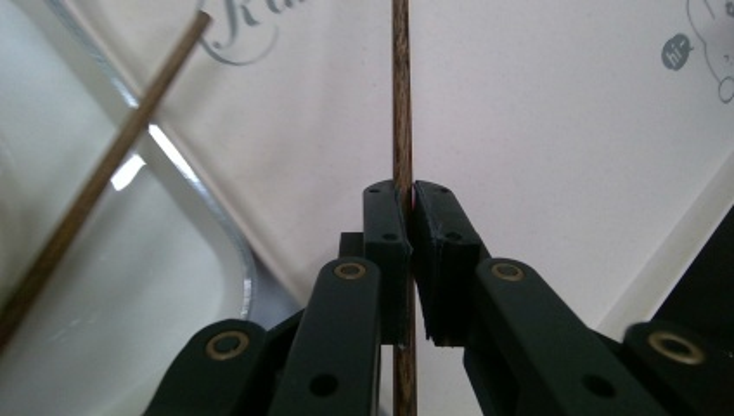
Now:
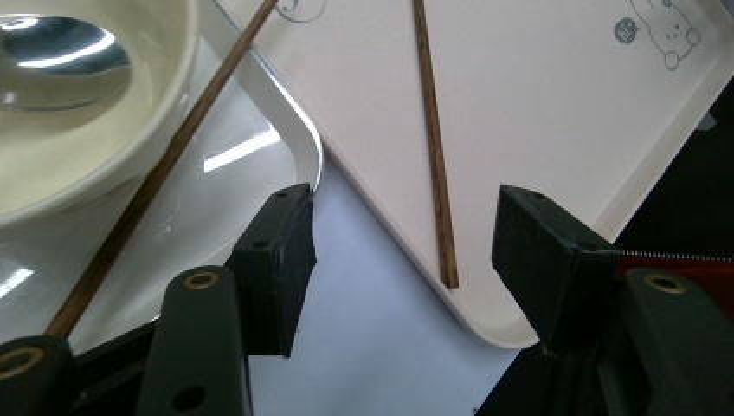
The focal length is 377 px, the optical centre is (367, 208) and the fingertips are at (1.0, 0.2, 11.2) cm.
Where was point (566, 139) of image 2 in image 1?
[585, 206]
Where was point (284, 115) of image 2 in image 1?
[205, 216]
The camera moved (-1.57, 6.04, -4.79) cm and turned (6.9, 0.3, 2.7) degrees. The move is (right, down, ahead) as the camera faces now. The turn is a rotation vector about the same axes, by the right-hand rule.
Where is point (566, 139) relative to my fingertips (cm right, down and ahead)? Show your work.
In image 1: (585, 206)
Lens distortion: small
With the camera's turn undone = (585, 206) rotated by (-6.9, -0.3, -2.7) degrees = (584, 241)
Parallax in y = 241 - 139 = 102 px
Pixels from centre = 241 - 208 = 33 px
Depth = (focal length * move down - pixels from centre * move ahead) / parallax = (377 * 6.04 - 33 * (-4.79)) / 102 = (2277.08 - (-158.07)) / 102 = 2435.15 / 102 = 23.9 cm
Right of the camera ~ 12.8 cm
Down from the camera ~ -4.4 cm
Offset = (right, down, depth) - fingertips = (12.8, -4.4, 23.9) - (1.0, 0.2, 11.2) = (11.8, -4.6, 12.7) cm
If I closed now, would that point be between the fingertips? no
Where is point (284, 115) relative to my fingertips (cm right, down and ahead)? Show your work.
In image 1: (205, 216)
Lens distortion: small
With the camera's turn undone = (205, 216) rotated by (-6.9, -0.3, -2.7) degrees = (202, 270)
Parallax in y = 270 - 115 = 155 px
Pixels from centre = 270 - 208 = 62 px
Depth = (focal length * move down - pixels from centre * move ahead) / parallax = (377 * 6.04 - 62 * (-4.79)) / 155 = (2277.08 - (-296.98)) / 155 = 2574.06 / 155 = 16.6 cm
Right of the camera = (x - centre x) * depth / focal length = (284 - 367) * 16.6 / 377 = -3.7 cm
Down from the camera = (y - centre y) * depth / focal length = (115 - 208) * 16.6 / 377 = -4.1 cm
Offset = (right, down, depth) - fingertips = (-3.7, -4.1, 16.6) - (1.0, 0.2, 11.2) = (-4.7, -4.3, 5.4) cm
If I closed now, would that point be between the fingertips? no
